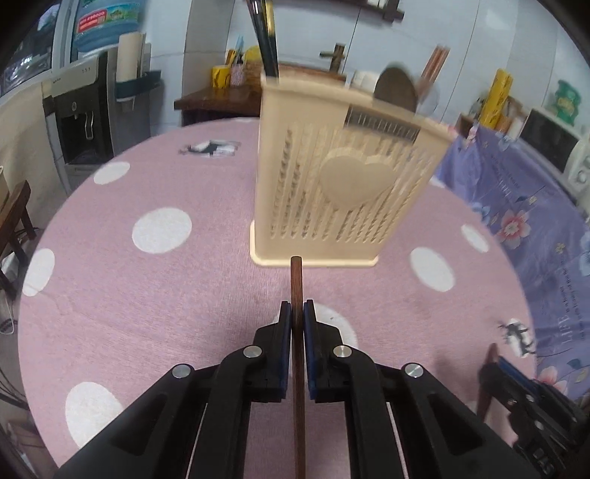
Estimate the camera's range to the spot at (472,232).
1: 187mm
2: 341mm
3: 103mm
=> 2: 341mm
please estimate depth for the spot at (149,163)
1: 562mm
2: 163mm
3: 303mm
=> 3: 303mm
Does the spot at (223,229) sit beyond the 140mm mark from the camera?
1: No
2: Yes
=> 2: Yes
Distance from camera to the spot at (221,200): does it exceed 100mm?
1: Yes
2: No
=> 1: Yes
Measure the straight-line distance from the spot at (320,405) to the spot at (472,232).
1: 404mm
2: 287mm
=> 1: 404mm
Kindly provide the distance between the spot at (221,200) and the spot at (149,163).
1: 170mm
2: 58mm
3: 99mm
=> 1: 170mm
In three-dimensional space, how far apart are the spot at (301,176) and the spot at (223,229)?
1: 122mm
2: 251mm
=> 1: 122mm
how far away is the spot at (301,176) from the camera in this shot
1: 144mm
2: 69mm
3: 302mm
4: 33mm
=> 1: 144mm
